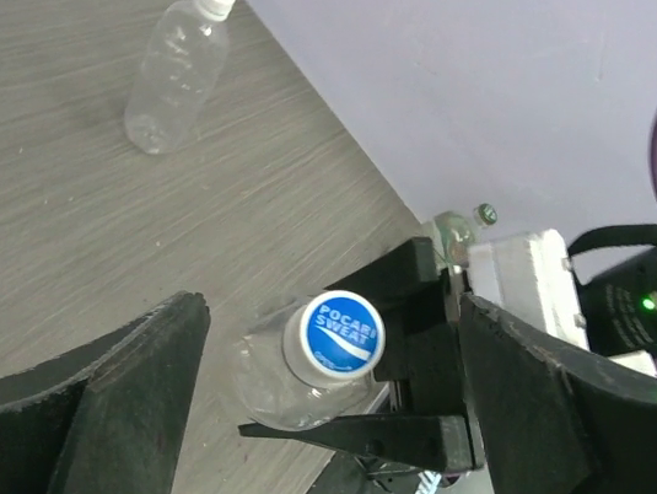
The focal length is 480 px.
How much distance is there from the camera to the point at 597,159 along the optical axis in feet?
2.036

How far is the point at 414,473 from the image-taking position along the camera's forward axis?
0.553 m

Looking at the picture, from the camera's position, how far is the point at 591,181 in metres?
0.638

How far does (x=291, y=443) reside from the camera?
492 millimetres

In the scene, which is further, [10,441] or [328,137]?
[328,137]

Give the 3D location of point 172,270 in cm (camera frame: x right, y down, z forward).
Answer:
(-16.0, 2.5, 50.0)

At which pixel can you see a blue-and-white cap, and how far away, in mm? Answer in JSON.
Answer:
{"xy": [342, 332], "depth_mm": 156}

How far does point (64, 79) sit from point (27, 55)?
39 mm

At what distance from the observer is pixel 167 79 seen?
0.458 meters

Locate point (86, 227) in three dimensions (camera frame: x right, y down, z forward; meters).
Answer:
(-0.233, -0.018, 0.469)

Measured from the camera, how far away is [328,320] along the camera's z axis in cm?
15.6

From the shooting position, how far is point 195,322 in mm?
142

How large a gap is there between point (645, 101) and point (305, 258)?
452 millimetres

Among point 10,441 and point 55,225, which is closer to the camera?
point 10,441

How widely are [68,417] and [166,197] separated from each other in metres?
0.482

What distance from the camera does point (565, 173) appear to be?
651 mm

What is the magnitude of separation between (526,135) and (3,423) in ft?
2.273

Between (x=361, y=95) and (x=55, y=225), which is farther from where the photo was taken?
(x=361, y=95)
